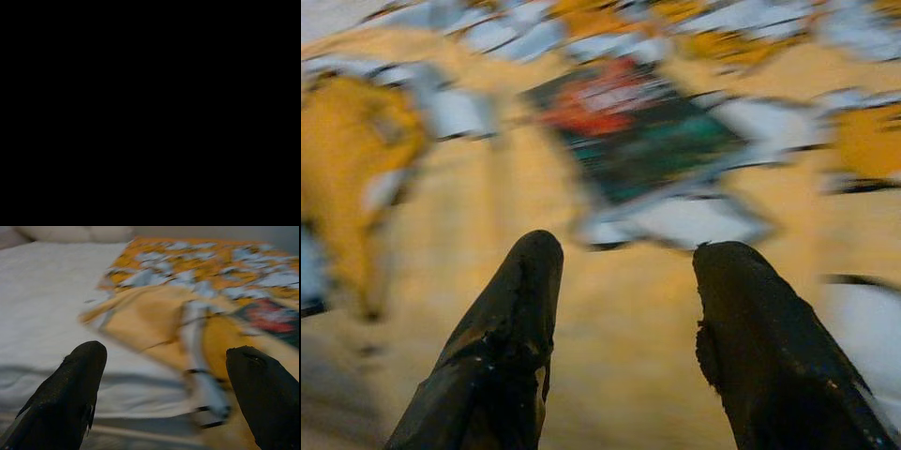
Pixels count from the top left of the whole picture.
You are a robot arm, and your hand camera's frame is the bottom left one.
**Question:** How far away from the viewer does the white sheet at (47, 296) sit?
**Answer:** Around 58.0 centimeters.

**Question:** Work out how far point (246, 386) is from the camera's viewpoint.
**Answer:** Around 8.1 centimeters.

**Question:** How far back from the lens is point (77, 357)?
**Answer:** Around 8.1 centimeters.

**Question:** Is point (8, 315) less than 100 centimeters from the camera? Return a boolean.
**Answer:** True

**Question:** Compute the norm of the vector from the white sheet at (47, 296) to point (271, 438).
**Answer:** Around 64.5 centimeters.

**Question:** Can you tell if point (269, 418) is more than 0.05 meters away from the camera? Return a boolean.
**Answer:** True

